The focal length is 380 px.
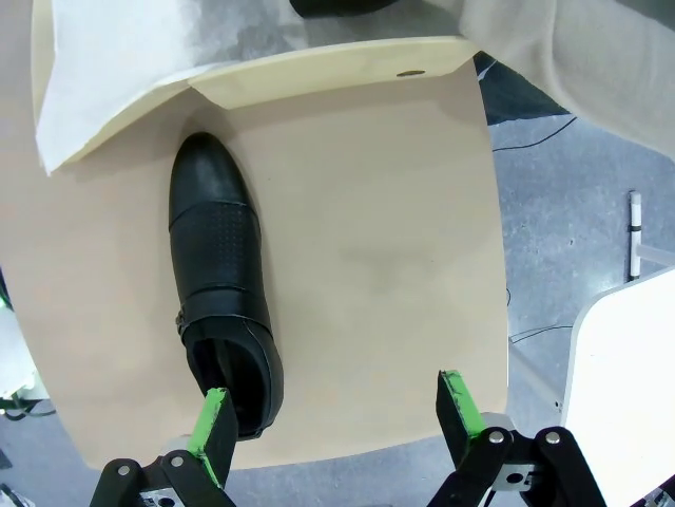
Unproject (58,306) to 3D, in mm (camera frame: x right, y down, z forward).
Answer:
(-332, 53, 373)

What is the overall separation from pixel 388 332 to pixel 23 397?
69.0cm

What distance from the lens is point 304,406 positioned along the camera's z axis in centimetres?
40.7

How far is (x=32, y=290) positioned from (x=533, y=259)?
57.59 inches

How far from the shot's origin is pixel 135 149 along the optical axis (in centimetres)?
33.8

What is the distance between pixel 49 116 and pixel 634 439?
0.94 m

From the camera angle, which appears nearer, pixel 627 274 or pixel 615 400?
pixel 615 400

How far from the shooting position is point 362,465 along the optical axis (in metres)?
1.46

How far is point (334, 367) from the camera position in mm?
397

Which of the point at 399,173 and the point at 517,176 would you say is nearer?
the point at 399,173

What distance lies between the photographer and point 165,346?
387 mm

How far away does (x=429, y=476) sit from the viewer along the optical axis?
58.99 inches

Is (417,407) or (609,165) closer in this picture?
(417,407)

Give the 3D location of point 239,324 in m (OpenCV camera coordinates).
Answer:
(-0.073, 0.047, 0.283)

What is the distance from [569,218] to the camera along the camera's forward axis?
4.197 feet

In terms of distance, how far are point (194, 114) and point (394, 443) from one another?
42.7 centimetres

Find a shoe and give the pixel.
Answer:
(223, 286)

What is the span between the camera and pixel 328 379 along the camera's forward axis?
401 millimetres
